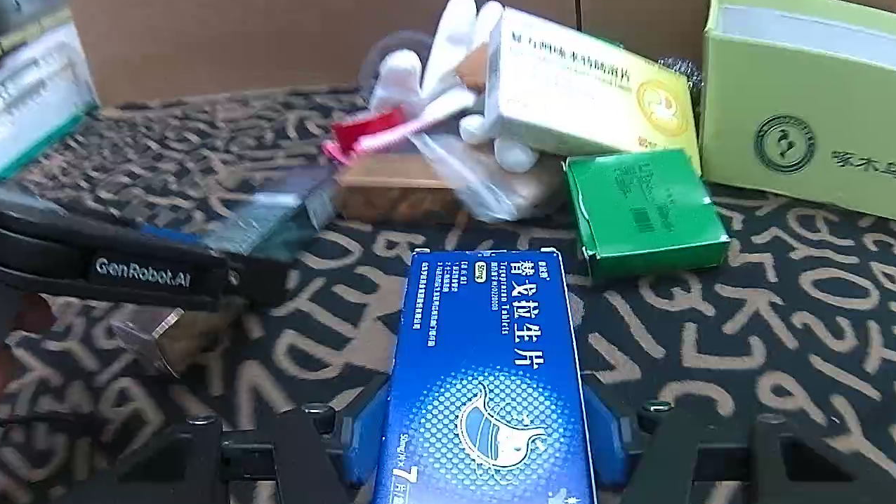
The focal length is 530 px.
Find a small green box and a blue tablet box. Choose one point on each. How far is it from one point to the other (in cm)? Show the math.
Small green box: at (647, 216), depth: about 21.4 cm
Blue tablet box: at (486, 422), depth: about 11.4 cm
Offset in the image plane: about 8.8 cm
Depth offset = 21.4 - 11.4 = 10.0 cm
Total distance = sqrt(offset in the image plane^2 + depth offset^2) = sqrt(8.8^2 + 10.0^2) = 13.3 cm
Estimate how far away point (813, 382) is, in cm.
16.1
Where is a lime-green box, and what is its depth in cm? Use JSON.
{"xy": [873, 111], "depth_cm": 19.7}
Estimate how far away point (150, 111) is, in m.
0.503
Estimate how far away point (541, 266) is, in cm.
15.6
